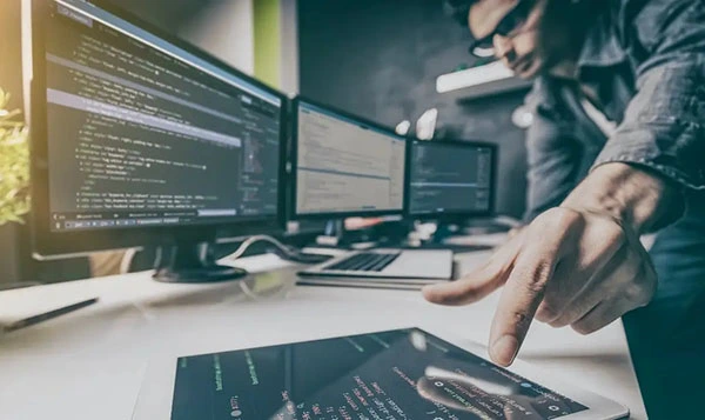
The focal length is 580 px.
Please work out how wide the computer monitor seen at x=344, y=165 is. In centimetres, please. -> 47.5 centimetres.
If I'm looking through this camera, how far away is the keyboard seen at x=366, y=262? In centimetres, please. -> 147.7 centimetres.
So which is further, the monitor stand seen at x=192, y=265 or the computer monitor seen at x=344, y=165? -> The computer monitor.
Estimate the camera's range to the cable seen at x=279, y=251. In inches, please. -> 70.6 inches.
